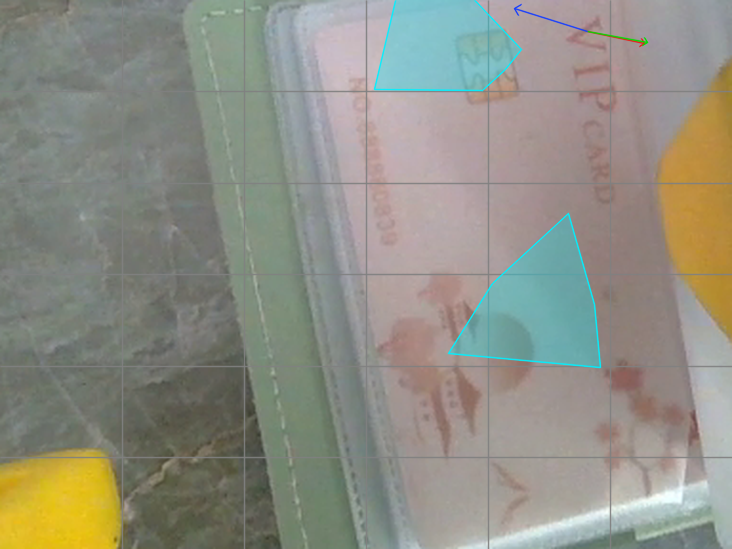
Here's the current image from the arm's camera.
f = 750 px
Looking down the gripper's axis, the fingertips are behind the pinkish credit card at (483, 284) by 34 mm.
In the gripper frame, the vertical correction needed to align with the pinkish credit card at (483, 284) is 5 mm up.
